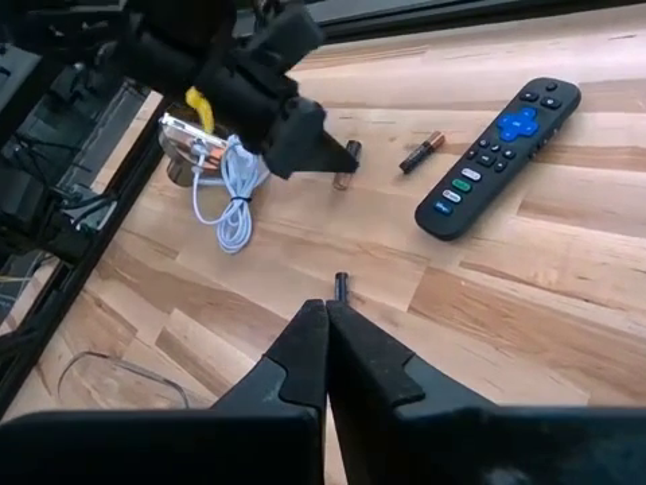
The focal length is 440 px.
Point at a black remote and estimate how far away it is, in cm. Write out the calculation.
Pixel: (529, 121)
Edge pixels: (428, 232), (564, 83)
Size in pixels = √((564 - 428)² + (232 - 83)²) = 202 px
Physical size ≈ 14.1 cm
Distance from the camera = focal length × physical size / size in pixels = 440 × 14.1 / 202 = 30.7 cm
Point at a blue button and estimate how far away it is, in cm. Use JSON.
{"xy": [443, 208], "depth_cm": 31.3}
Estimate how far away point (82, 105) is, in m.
3.39
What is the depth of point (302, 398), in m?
0.06
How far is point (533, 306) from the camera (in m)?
0.27
